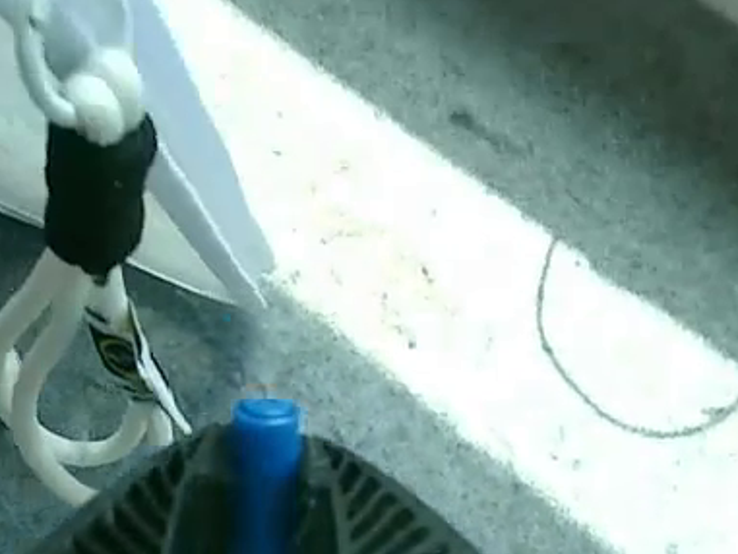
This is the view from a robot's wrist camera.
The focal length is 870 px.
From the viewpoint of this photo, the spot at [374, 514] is 10.9 centimeters away.
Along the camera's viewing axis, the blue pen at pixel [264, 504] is 11.9 centimeters out.
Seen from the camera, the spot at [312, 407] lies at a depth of 31.6 centimeters.
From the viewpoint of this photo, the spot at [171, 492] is 11.1 centimeters away.
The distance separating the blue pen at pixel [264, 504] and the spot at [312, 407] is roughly 19.7 centimeters.
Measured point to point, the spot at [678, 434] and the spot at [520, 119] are 14.5 centimeters apart.
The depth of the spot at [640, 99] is 39.9 centimeters.
